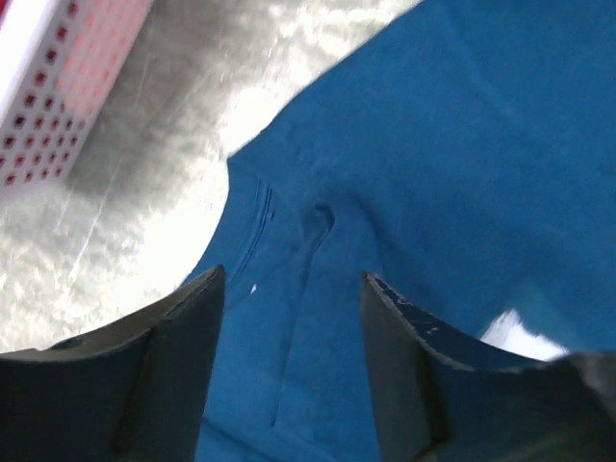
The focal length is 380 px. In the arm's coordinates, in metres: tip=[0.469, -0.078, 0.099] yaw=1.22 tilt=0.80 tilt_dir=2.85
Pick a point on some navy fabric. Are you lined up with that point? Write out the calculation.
Navy fabric: pixel (444, 166)
Going straight down, the gripper lands at: (306, 250)
Offset right in the picture ≈ 0.080 m
Offset up in the picture ≈ 0.053 m
Picture right, in the arm's axes = (cos(yaw), sin(yaw)) = (cos(1.22), sin(1.22)) = (0.344, 0.939)
Picture up, in the arm's axes = (-sin(yaw), cos(yaw)) = (-0.939, 0.344)
Move = offset right * picture right + offset up * picture up = 0.080 * (0.344, 0.939) + 0.053 * (-0.939, 0.344) = (-0.022, 0.093) m
New position = tip + move = (0.469, -0.078) + (-0.022, 0.093) = (0.447, 0.015) m
Length of the move = sqrt((-0.022)^2 + 0.093^2) = 0.096 m
Lined up (within 0.02 m)? 0.096 >= 0.02, so no
